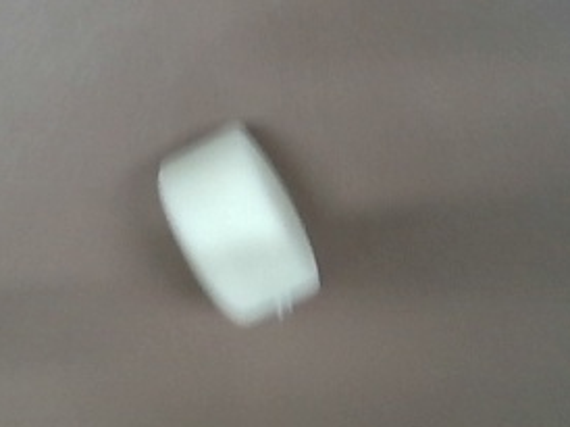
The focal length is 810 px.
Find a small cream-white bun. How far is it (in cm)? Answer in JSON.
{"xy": [240, 221], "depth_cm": 25.6}
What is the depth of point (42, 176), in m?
0.29
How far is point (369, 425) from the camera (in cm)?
30.9
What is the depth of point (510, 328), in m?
0.30
